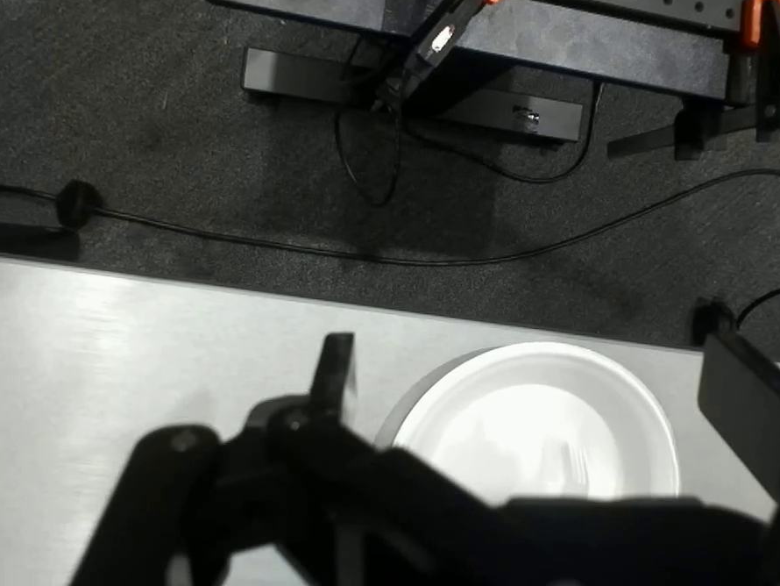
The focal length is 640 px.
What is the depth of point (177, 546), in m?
0.09
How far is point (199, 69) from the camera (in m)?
1.17
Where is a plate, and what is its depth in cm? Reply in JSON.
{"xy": [521, 429], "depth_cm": 48.8}
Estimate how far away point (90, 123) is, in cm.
114.2
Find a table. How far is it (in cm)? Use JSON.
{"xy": [49, 305], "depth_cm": 42.1}
